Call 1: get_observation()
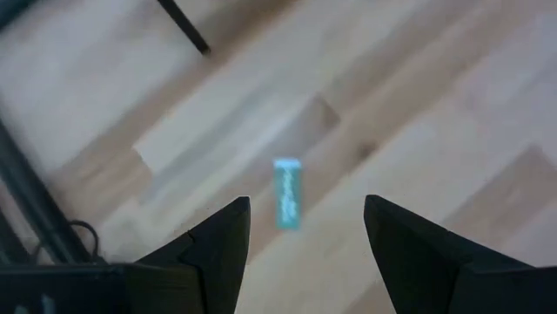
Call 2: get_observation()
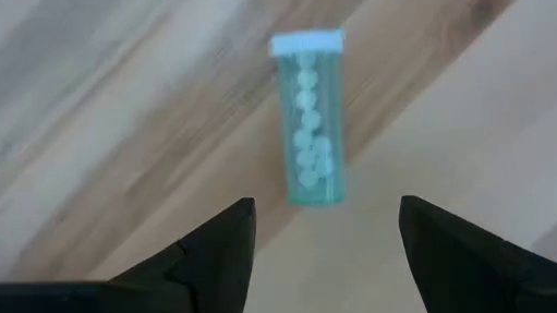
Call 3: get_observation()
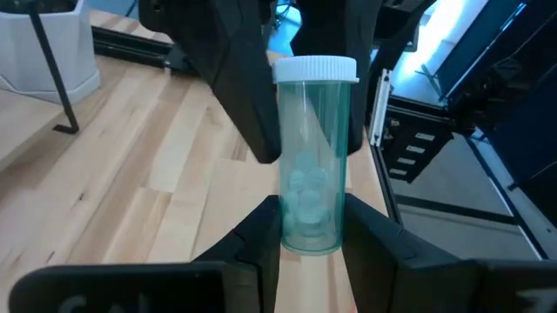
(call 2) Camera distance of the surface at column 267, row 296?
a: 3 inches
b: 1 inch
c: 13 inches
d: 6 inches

d

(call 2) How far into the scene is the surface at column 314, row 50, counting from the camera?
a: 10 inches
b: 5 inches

b

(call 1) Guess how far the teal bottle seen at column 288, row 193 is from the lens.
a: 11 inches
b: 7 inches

a

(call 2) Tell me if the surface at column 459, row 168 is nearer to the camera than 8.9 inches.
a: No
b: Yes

b

